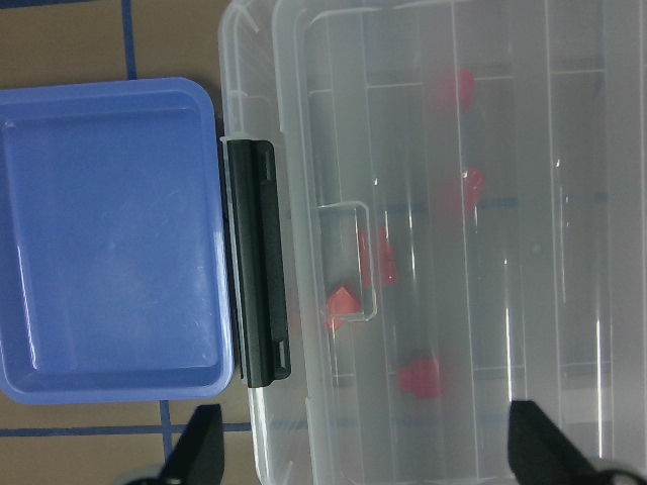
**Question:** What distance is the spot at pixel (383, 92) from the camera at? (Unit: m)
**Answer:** 0.444 metres

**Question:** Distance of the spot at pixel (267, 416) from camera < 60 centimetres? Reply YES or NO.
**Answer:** YES

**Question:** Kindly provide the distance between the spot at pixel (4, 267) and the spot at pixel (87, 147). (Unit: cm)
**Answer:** 14.8 centimetres

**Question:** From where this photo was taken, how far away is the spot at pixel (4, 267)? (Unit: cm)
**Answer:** 47.5 centimetres

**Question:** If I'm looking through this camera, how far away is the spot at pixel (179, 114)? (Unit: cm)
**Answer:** 45.9 centimetres

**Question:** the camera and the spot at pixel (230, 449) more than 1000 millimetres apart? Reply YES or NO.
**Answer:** NO

